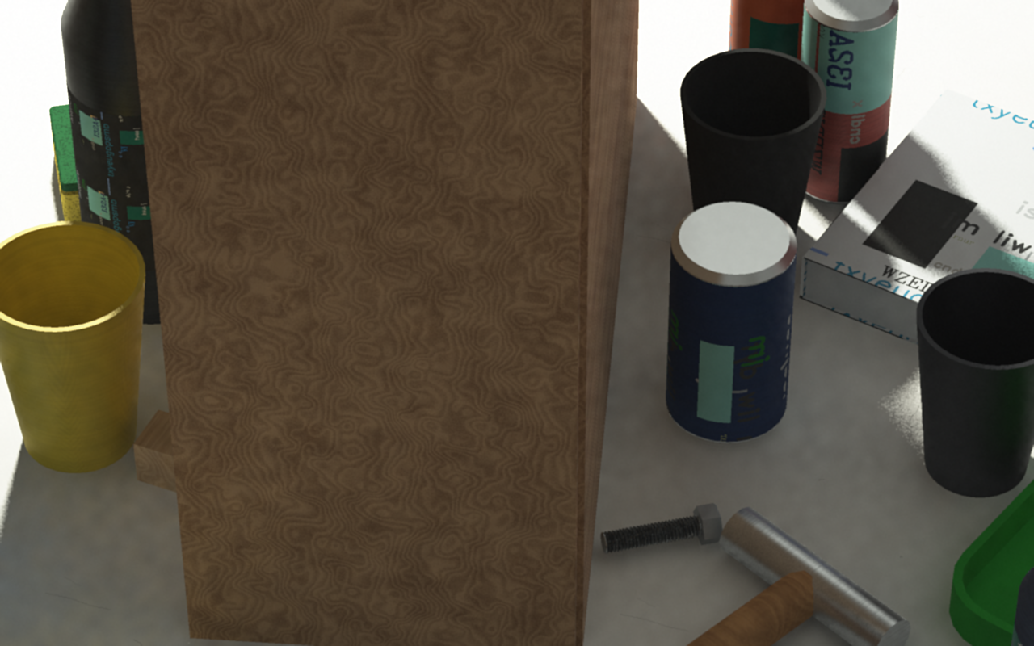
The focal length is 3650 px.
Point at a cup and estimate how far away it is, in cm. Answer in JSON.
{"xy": [977, 379], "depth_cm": 187.1}
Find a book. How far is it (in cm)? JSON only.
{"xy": [930, 216], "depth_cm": 206.3}
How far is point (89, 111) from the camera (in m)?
1.95
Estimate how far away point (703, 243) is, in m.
1.91
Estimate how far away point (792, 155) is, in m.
2.02
